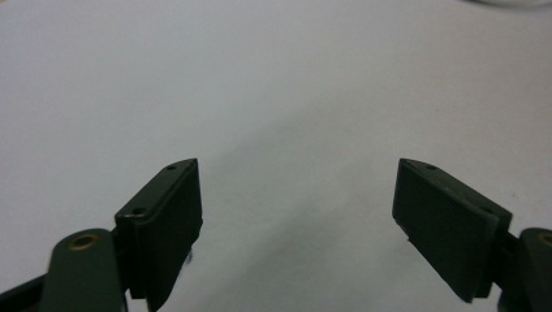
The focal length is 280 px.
Seen from the camera, the point at x=263, y=72 lies further off than the point at x=465, y=134 by about 4.5 centimeters.
Seen from the camera, the point at x=242, y=69 lies at a depth of 19.8 centimeters.
Of the point at x=400, y=63 and the point at x=392, y=221, the shallower in depth is the point at x=392, y=221.
